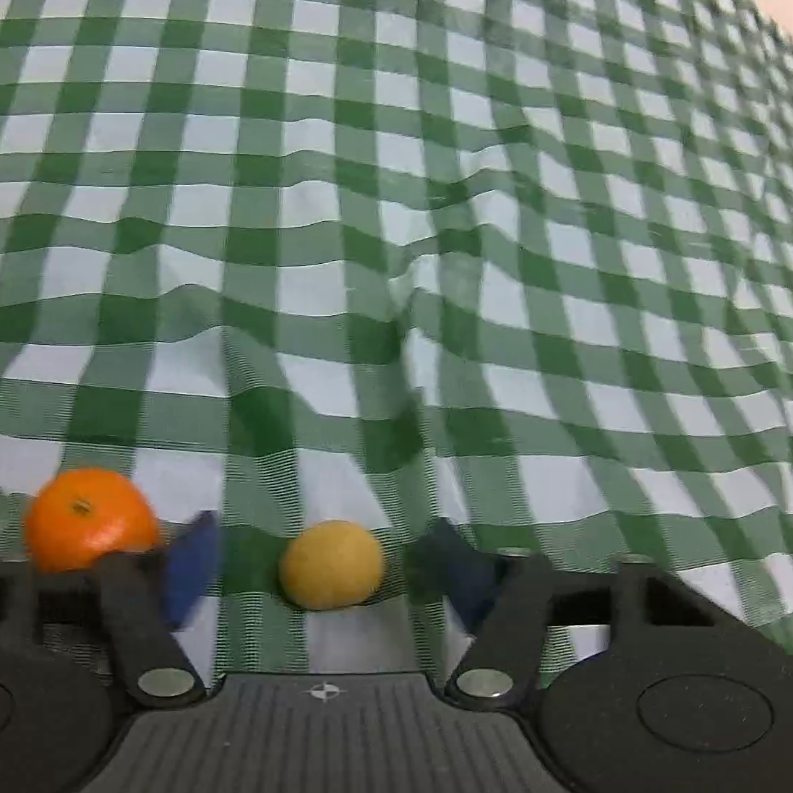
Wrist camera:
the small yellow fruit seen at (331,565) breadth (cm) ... 3.0
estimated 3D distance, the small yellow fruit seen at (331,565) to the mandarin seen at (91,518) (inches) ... 2.6
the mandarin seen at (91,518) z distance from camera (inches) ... 4.9
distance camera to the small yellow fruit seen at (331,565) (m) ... 0.144
